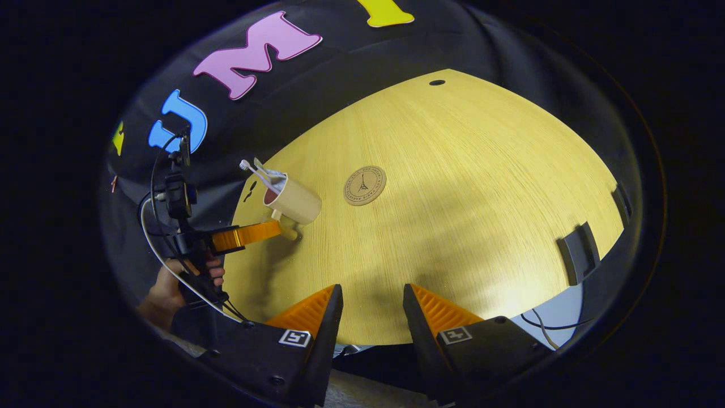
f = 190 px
How far from the camera would you say the surface at (414, 185) is (mm)?
290
How far from the camera would you say the surface at (240, 294) is (mm)?
408
How far from the camera would you say the surface at (314, 84) is (mm)?
459
How far from the camera would you say the surface at (328, 273) is (mm)?
290
